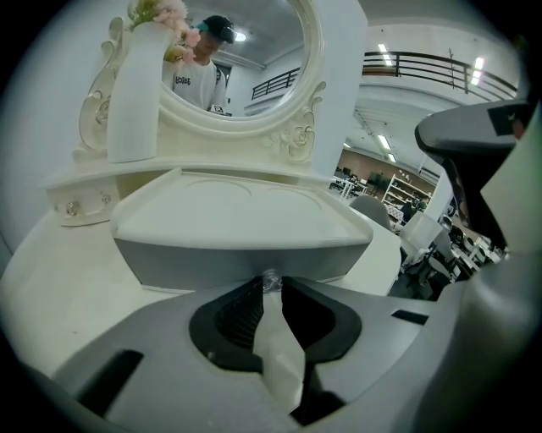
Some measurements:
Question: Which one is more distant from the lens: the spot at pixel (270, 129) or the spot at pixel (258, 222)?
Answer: The spot at pixel (270, 129).

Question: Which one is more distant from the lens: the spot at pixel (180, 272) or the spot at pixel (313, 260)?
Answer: The spot at pixel (313, 260).

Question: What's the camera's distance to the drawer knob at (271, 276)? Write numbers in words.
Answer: Ten centimetres.

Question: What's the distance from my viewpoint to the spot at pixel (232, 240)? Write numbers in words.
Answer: Eight centimetres.

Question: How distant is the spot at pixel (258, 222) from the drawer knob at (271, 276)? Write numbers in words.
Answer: Five centimetres.

